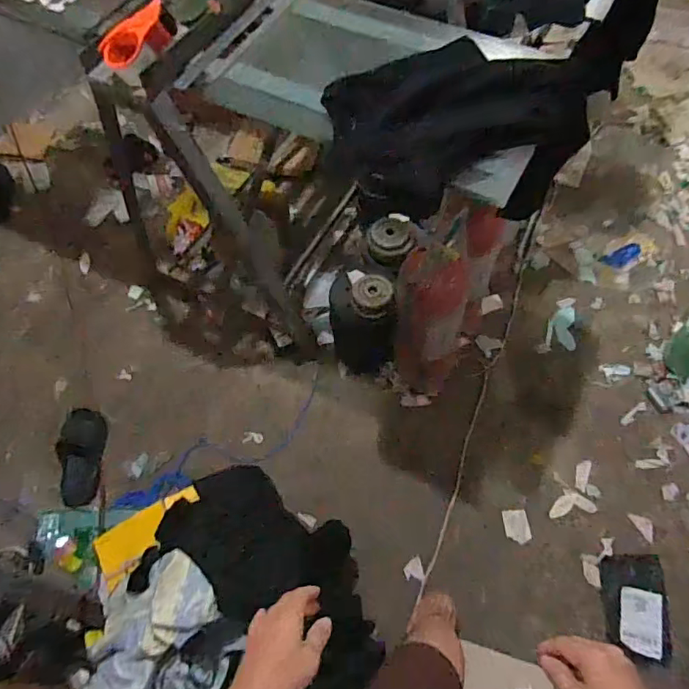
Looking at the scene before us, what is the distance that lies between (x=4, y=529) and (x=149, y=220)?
1.166 m

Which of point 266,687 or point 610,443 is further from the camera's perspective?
point 610,443

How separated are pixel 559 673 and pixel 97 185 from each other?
2.421 metres

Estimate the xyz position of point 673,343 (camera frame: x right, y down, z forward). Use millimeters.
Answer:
(998, -3, 1590)

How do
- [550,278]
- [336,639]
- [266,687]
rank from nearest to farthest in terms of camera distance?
1. [266,687]
2. [336,639]
3. [550,278]

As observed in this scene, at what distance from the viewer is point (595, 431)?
1.525 m

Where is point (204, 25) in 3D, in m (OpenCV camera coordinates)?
(-0.290, -0.661, 1.098)

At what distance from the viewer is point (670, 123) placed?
2.101 metres

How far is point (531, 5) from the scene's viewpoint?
4.210 ft

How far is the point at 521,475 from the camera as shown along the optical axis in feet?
4.814

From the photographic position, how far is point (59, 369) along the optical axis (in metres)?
1.756

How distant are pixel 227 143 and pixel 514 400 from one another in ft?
5.015

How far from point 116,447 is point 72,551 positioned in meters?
0.300

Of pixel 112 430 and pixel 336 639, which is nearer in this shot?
pixel 336 639

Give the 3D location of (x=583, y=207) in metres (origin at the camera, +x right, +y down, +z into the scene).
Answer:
(0.895, -0.512, 1.969)

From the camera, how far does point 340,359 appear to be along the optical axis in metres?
1.655

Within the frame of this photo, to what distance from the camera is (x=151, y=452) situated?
157.7 centimetres

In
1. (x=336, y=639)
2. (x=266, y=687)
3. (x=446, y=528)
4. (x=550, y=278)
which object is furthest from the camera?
(x=550, y=278)

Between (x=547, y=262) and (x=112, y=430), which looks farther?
(x=547, y=262)

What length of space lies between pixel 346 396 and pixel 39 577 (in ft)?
3.055

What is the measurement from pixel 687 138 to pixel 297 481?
2001 mm

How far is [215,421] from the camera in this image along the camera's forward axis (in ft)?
5.359

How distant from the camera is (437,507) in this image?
1.442m
